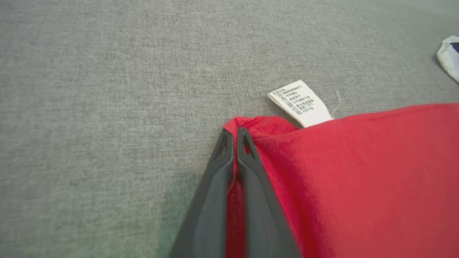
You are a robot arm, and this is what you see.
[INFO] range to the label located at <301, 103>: 4 in
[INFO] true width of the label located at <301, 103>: 1 in
